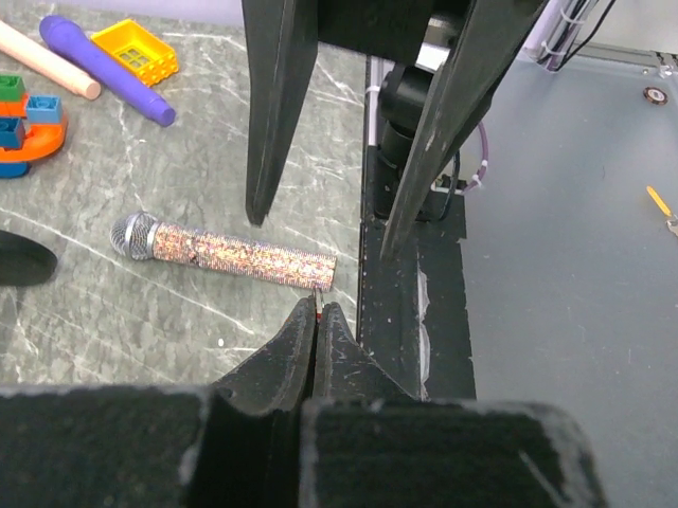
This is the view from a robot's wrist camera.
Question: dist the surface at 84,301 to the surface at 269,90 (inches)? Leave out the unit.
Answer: 16.4

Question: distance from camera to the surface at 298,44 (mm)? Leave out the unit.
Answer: 130

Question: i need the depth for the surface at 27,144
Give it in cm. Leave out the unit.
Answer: 50.9

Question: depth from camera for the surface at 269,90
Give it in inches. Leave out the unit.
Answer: 5.0

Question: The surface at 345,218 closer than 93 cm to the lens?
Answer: Yes

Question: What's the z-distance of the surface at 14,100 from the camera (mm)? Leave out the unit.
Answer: 546

